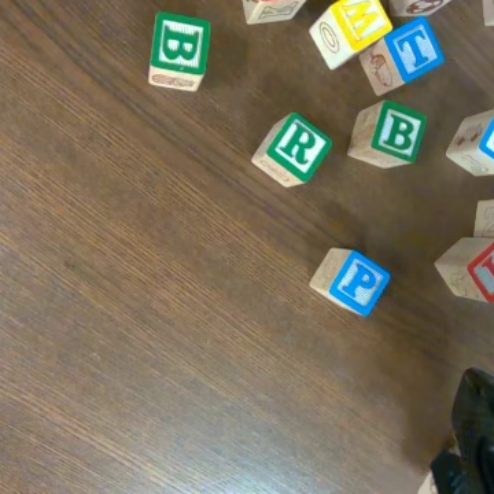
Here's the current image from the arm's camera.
(1) left or right of the gripper, the green block at (299, 146)? Return JSON.
Solution: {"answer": "right"}
(2) whats the distance gripper tips -> the wooden block at (489, 146)
(Unit: millimeters) Return JSON.
Solution: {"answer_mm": 268}
(3) Along the tool's up/down axis, how far is the green block at (299, 146) from the gripper's pointing line in millimeters? Return JSON. Count down as positive.
Solution: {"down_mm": -12}
(4) Estimate depth: the green block at (299, 146). (Unit: millimeters) Return JSON.
Solution: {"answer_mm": 255}
